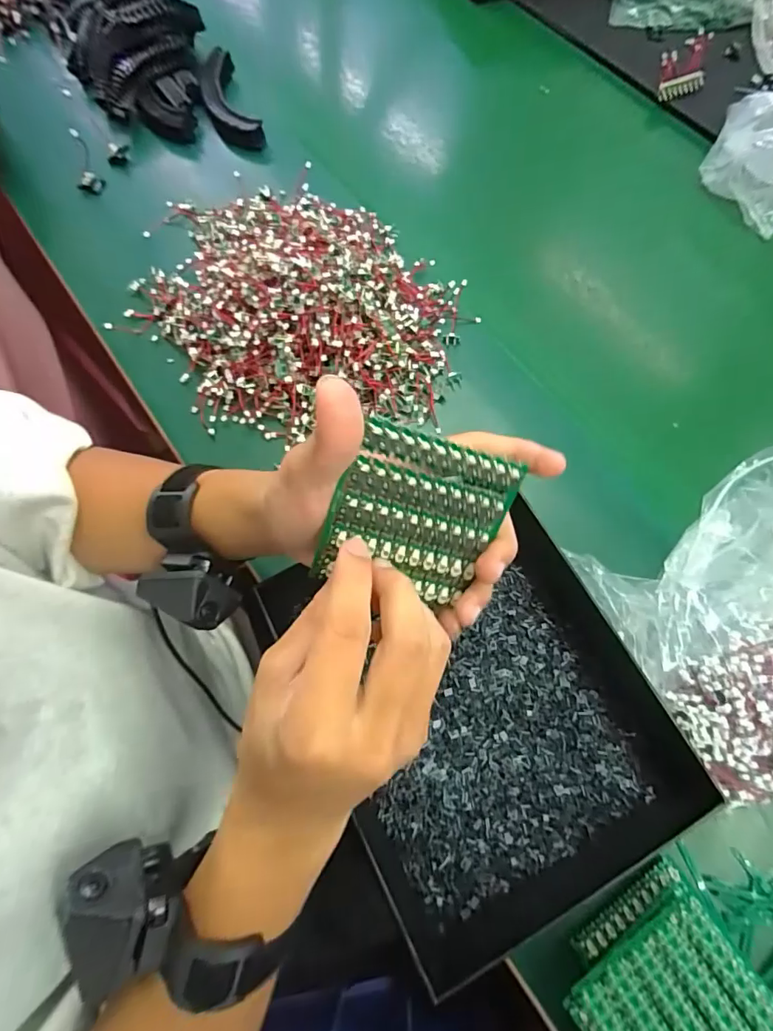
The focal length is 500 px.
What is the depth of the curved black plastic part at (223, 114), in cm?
56.2
